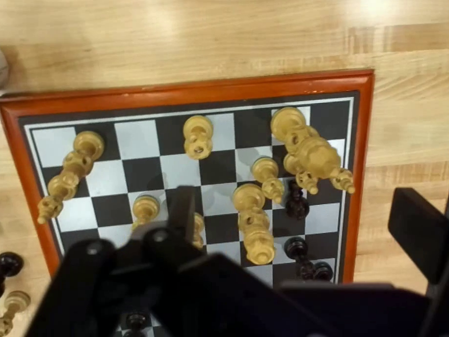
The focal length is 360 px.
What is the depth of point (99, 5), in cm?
33.4
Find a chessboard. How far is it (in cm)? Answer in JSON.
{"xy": [136, 116], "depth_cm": 35.7}
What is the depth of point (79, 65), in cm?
35.3
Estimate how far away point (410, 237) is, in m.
0.14
